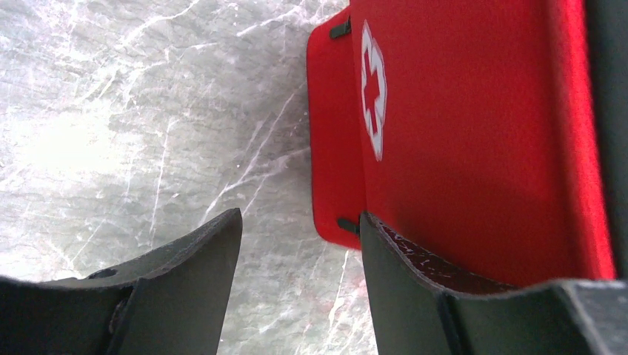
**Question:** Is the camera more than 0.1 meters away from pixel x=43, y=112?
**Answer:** Yes.

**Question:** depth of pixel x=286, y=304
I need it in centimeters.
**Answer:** About 33.5 centimeters.

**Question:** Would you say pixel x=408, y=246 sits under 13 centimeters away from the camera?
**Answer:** Yes.

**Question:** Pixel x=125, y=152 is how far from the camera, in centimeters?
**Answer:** About 25.8 centimeters.

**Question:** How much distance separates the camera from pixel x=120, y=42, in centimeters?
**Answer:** About 25.6 centimeters.

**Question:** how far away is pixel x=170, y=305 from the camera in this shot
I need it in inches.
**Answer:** About 3.0 inches.

